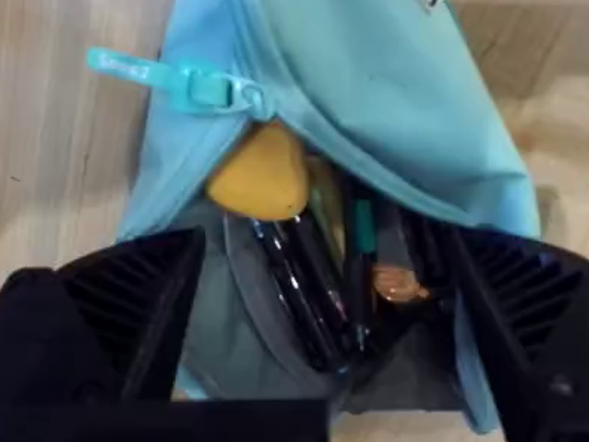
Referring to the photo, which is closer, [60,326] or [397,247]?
[60,326]

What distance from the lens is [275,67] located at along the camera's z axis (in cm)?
16.2

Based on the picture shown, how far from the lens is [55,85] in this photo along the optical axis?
10.14 inches

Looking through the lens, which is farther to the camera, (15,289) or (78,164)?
(78,164)

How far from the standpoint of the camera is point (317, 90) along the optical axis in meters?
0.168

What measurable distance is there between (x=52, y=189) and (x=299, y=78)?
171 mm

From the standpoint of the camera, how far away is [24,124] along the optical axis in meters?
0.269

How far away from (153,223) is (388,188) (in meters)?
0.087

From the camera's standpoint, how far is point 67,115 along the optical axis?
0.263 m

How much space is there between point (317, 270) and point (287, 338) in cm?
3.4

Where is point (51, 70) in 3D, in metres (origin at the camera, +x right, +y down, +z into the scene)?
(-0.113, -0.070, 0.255)

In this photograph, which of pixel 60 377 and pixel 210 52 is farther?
pixel 210 52

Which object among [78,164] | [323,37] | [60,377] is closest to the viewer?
[60,377]

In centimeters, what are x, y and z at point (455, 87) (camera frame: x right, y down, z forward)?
(6.0, -5.0, 19.8)

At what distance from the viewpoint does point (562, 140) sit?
0.225 meters

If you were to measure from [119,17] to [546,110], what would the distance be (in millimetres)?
188

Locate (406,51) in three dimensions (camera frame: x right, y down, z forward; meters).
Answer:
(0.040, -0.061, 0.192)

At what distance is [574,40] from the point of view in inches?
8.23

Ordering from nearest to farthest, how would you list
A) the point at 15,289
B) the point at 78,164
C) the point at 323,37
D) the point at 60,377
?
the point at 60,377 → the point at 15,289 → the point at 323,37 → the point at 78,164

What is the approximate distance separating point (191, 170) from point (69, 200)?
0.121 metres

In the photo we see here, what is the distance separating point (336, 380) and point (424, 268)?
64 millimetres

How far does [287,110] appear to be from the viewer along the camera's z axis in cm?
16.7

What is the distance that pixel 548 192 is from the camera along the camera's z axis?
0.235 m
